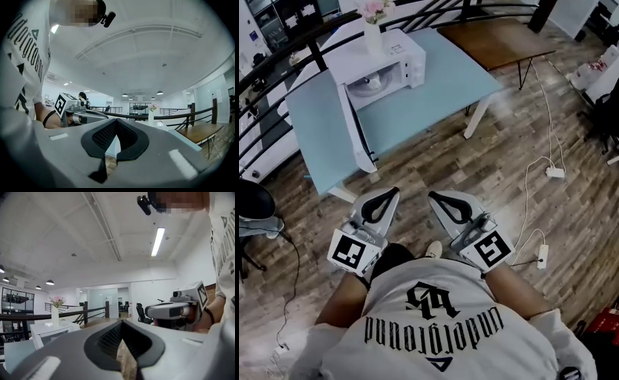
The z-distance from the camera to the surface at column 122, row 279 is 3.32 m.
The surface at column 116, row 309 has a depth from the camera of 4.88 m.
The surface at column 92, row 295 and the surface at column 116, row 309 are 2.41 m apart.
